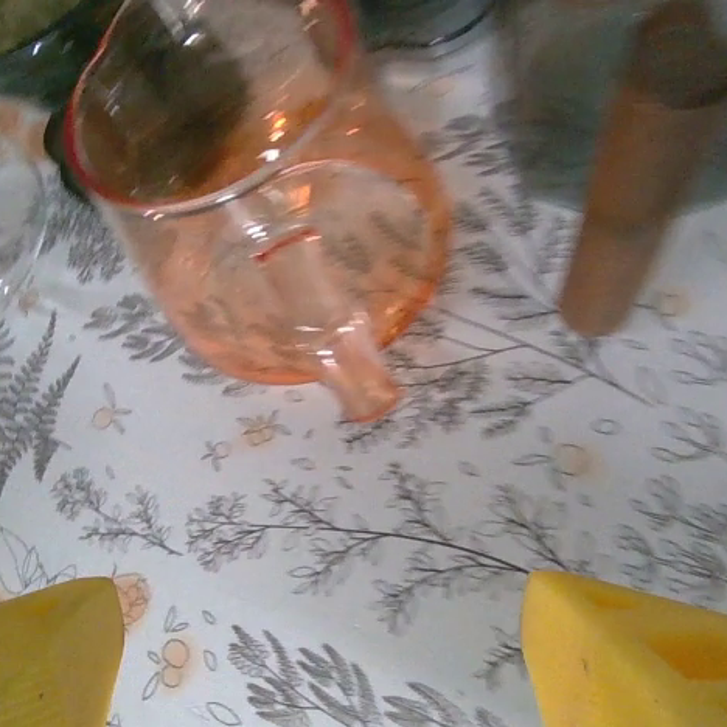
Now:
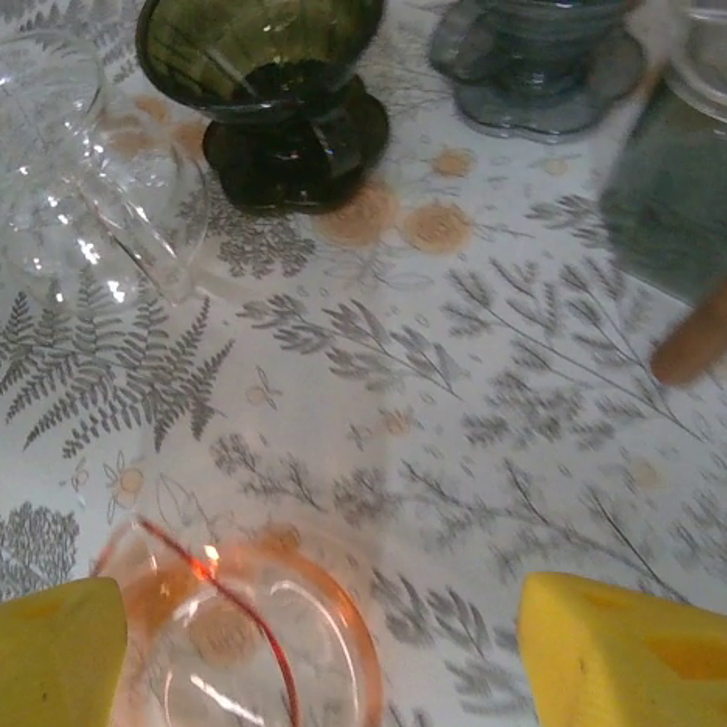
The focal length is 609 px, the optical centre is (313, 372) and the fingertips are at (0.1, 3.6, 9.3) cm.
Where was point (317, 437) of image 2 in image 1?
[169, 461]
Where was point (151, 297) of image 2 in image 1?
out of view
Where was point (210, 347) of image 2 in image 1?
[56, 368]
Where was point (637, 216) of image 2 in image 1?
[544, 125]
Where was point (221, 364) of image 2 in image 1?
[66, 386]
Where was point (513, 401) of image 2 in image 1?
[400, 385]
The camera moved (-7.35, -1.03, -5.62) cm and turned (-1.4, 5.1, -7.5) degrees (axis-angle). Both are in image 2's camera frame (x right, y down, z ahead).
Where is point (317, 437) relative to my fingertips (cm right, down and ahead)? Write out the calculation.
Same point in image 1: (169, 461)
Lens distortion: small
With the camera's turn undone = (169, 461) rotated by (1.4, -5.1, 7.5) degrees = (101, 424)
Disparity in x = 101 - 317 = -216 px
Pixels from centre = 101 - 313 = -212 px
Depth = (focal length * move right - pixels from centre * move ahead) / disparity = (609 * (-7.35) - (-212) * (-5.62)) / (-216) = (-4476.15 - 1191.44) / (-216) = -5667.59 / (-216) = 26.2 cm
Right of the camera = (x - centre x) * depth / focal length = (317 - 313) * 26.2 / 609 = 0.2 cm
Down from the camera = (y - centre y) * depth / focal length = (437 - 372) * 26.2 / 609 = 2.8 cm
From the fingertips = (right, down, depth) - fingertips = (0.2, 2.8, 26.2) - (0.1, 3.6, 9.3) = (0.1, -0.8, 16.9) cm
Between the fingers? no
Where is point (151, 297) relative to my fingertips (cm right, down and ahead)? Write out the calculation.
Same point in image 1: out of view, so can't triangulate
Depth ~ 30.3 cm
Right of the camera = (x - centre x) * depth / focal length = (151 - 313) * 30.3 / 609 = -8.1 cm
Down from the camera = (y - centre y) * depth / focal length = (297 - 372) * 30.3 / 609 = -3.7 cm
From the fingertips = (right, down, depth) - fingertips = (-8.1, -3.7, 30.3) - (0.1, 3.6, 9.3) = (-8.2, -7.3, 21.0) cm
Between the fingers? no
